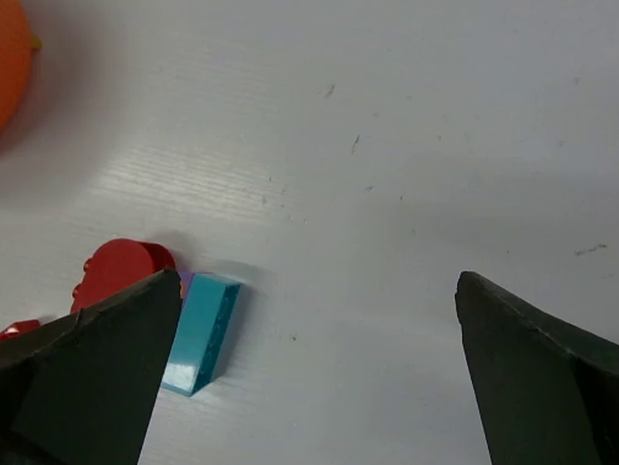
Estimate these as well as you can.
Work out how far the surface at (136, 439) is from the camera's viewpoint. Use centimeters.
12.3 centimeters
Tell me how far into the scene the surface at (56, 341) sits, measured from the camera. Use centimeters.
9.3 centimeters
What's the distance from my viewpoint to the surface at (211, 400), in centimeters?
29.2 centimeters
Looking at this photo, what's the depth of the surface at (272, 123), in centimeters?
30.0 centimeters
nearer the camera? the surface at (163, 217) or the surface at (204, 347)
The surface at (204, 347)
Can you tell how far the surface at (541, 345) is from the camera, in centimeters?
8.7 centimeters
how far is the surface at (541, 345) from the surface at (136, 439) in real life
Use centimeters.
9.8 centimeters
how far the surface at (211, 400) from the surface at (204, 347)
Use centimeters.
4.8 centimeters
